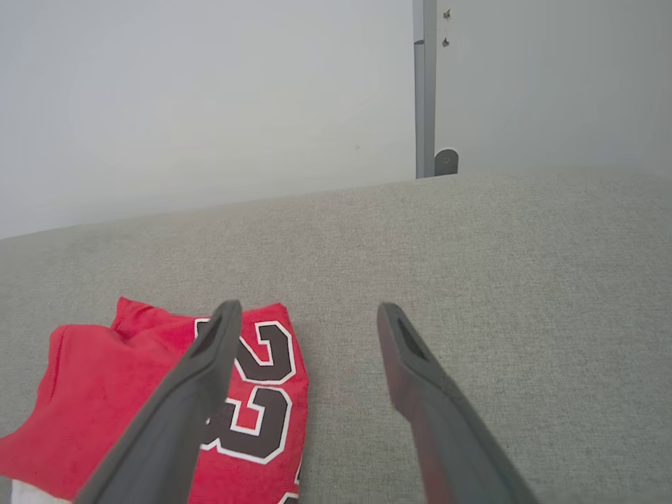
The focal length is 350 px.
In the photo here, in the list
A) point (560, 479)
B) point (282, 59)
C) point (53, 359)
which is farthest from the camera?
point (282, 59)

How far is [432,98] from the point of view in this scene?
63.1 centimetres

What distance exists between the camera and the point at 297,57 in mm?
535

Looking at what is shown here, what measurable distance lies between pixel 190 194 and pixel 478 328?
659mm

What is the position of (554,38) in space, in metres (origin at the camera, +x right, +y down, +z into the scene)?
(0.349, -0.342, 0.571)

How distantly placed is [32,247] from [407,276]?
1.855 feet

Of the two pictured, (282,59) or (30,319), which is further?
(282,59)

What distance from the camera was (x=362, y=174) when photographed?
675 millimetres

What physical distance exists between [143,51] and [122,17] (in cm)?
5.4

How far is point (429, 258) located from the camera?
0.32m

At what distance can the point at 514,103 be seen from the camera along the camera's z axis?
2.119ft

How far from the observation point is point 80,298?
1.170 ft

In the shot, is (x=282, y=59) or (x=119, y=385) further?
(x=282, y=59)

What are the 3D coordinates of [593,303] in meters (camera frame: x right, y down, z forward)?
(0.183, 0.037, 0.260)

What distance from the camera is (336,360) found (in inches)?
10.06

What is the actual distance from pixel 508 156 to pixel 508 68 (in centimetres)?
17.3

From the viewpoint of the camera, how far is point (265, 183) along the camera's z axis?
2.305ft

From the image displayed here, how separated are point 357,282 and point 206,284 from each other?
5.90 inches

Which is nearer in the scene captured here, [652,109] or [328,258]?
[328,258]

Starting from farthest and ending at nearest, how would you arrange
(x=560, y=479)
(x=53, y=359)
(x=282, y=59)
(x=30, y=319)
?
(x=282, y=59) > (x=30, y=319) > (x=53, y=359) > (x=560, y=479)

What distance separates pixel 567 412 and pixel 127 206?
2.817 feet

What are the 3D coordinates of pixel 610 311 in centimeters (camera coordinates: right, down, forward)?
(19.0, 4.2, 25.3)

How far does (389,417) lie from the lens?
22.3cm
